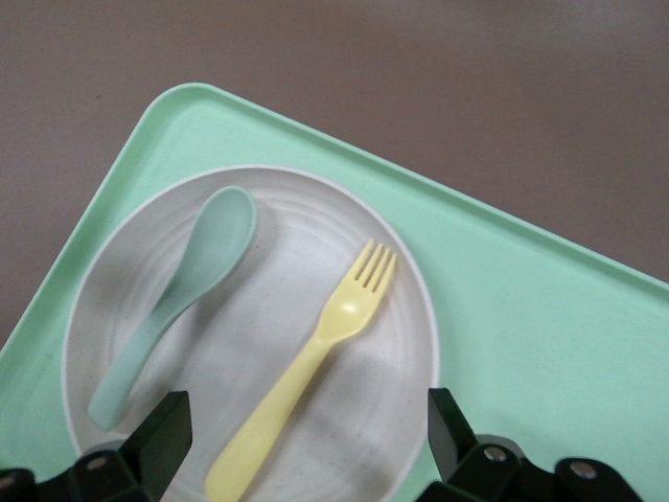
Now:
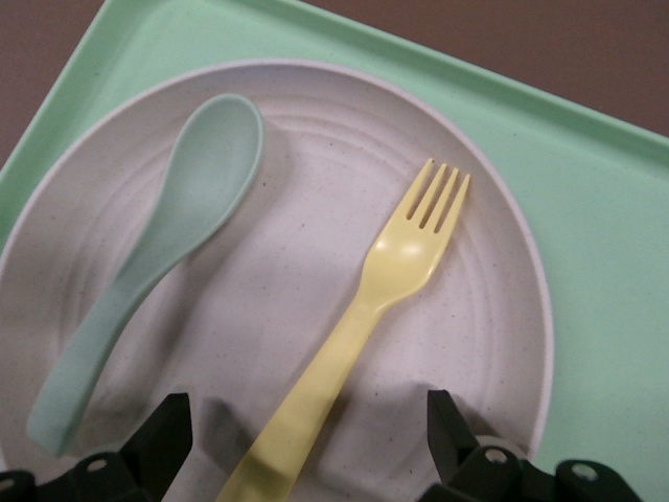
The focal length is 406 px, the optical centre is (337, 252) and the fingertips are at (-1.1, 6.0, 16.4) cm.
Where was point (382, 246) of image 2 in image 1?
[335, 299]
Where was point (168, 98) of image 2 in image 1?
[192, 186]
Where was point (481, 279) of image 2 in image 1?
[403, 327]
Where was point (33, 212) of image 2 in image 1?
[97, 265]
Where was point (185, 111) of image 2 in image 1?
[203, 193]
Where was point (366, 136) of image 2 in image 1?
[330, 217]
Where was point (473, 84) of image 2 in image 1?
[407, 182]
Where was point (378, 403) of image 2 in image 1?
[326, 410]
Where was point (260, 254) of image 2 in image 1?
[251, 298]
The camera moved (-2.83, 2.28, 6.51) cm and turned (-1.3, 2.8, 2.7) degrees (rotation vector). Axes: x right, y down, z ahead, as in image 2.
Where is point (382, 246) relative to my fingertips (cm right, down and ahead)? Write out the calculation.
Match in image 1: (335, 299)
Lens distortion: small
Corrected for the turn = (335, 299) rotated by (1.3, -2.8, -2.7) degrees = (317, 290)
Disparity in x = 317 - 382 = -65 px
Pixels from centre = 317 - 337 = -20 px
Depth = (focal length * move right - pixels from centre * move ahead) / disparity = (406 * (-2.83) - (-20) * 6.51) / (-65) = (-1148.98 - (-130.2)) / (-65) = -1018.78 / (-65) = 15.7 cm
Right of the camera = (x - centre x) * depth / focal length = (382 - 337) * 15.7 / 406 = 1.7 cm
Down from the camera = (y - centre y) * depth / focal length = (246 - 252) * 15.7 / 406 = -0.2 cm
Offset = (right, down, depth) - fingertips = (1.7, -0.2, 15.7) - (-1.1, 6.0, 16.4) = (2.8, -6.2, -0.7) cm
Is that point where the fingertips would close? no
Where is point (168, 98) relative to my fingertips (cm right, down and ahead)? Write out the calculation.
Match in image 1: (192, 186)
Lens distortion: small
Corrected for the turn = (192, 186) rotated by (1.3, -2.8, -2.7) degrees = (165, 183)
Disparity in y = 183 - 98 = 85 px
Pixels from centre = 183 - 252 = -69 px
Depth = (focal length * move down - pixels from centre * move ahead) / disparity = (406 * 2.28 - (-69) * 6.51) / 85 = (925.68 - (-449.19)) / 85 = 1374.87 / 85 = 16.2 cm
Right of the camera = (x - centre x) * depth / focal length = (168 - 337) * 16.2 / 406 = -6.7 cm
Down from the camera = (y - centre y) * depth / focal length = (98 - 252) * 16.2 / 406 = -6.1 cm
Offset = (right, down, depth) - fingertips = (-6.7, -6.1, 16.2) - (-1.1, 6.0, 16.4) = (-5.6, -12.1, -0.2) cm
Is that point where the fingertips would close? no
